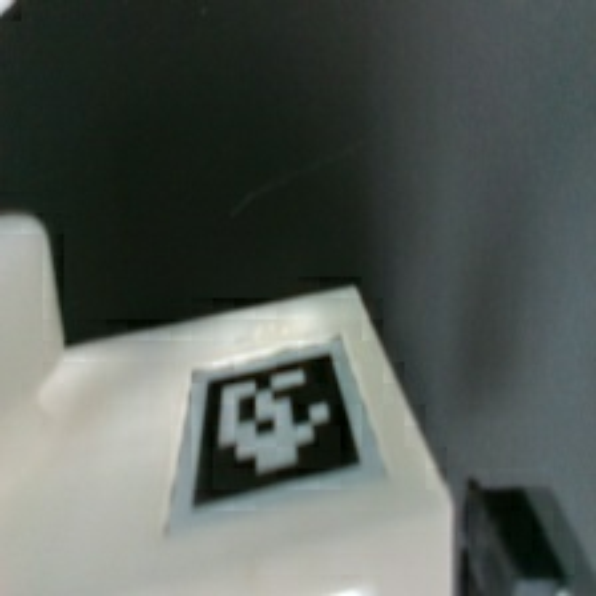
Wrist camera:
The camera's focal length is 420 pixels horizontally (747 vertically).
Measure pixel column 333, row 78 to pixel column 67, row 243, straight line. Use mm. Just the number.

56

Quick check: how far is pixel column 520, row 163 from pixel column 81, row 184? Use mm. Just the number.

90

41mm: is pixel column 544, row 243 farther than that from the camera? Yes or no?

Yes.

Can you tell how far pixel column 333, row 78 is from the camera? Use mm. Just the number.

83

So how far away from us is pixel column 480, row 389 in this picture? Use mm. Just the number.

96

Need depth of pixel column 254, row 243 from the camera. Use mm. Just the number.

87

In this picture, how far from the camera is pixel column 67, row 243? Use mm. Just the number.

83

Give the 3D distance separating pixel column 254, row 243 and pixel column 544, row 243. Use mm. Just the number.

63

